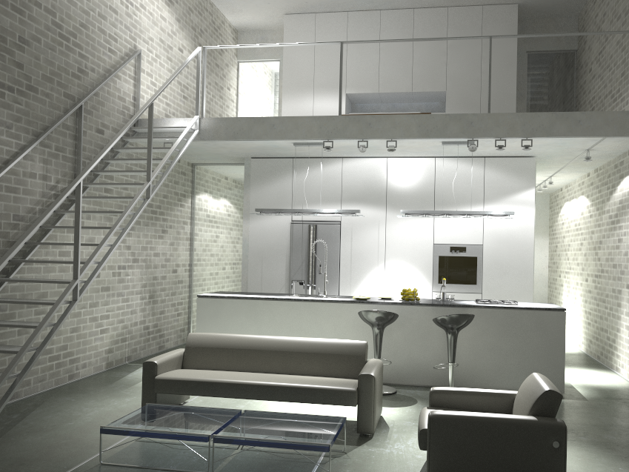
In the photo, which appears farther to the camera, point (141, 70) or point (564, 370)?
point (141, 70)

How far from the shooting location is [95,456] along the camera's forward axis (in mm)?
4804

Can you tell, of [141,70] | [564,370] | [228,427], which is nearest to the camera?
[228,427]

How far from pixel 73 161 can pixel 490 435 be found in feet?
18.0

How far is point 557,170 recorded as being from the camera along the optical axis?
10.9 m

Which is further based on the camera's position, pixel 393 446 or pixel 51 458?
pixel 393 446

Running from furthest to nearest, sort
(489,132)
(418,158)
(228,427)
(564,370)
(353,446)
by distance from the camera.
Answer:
(418,158), (489,132), (564,370), (353,446), (228,427)

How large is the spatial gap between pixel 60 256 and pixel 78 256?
1.51 m

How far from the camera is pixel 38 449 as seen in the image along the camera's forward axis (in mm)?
4937

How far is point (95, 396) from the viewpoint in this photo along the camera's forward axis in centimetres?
675

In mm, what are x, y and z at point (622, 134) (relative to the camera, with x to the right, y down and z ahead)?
(3626, -1194, 7760)

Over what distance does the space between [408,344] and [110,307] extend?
3.76 meters

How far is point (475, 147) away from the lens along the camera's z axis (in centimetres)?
807

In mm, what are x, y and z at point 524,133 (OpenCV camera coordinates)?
(2542, -1244, 7965)

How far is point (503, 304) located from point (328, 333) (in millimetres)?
2102

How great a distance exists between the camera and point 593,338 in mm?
10381

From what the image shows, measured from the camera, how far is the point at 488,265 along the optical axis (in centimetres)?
944

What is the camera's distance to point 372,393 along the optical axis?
18.0ft

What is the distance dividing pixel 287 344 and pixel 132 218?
85.2 inches

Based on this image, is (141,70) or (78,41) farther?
(141,70)

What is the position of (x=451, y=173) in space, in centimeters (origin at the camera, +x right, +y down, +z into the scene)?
(199, -90, 958)

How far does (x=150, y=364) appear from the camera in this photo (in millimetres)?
5848

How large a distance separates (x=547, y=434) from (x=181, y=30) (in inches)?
339
